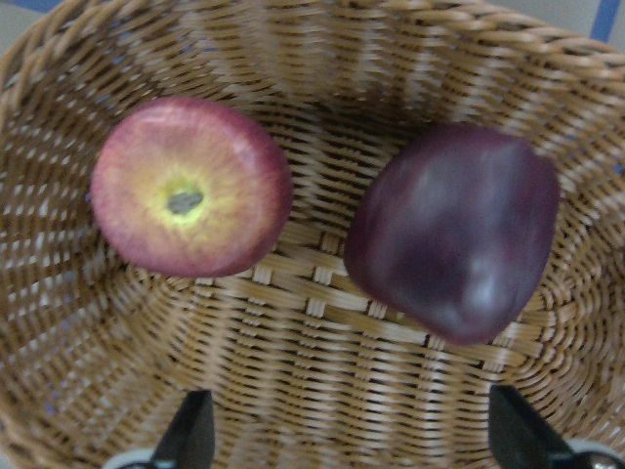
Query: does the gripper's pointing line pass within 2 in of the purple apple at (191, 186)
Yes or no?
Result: No
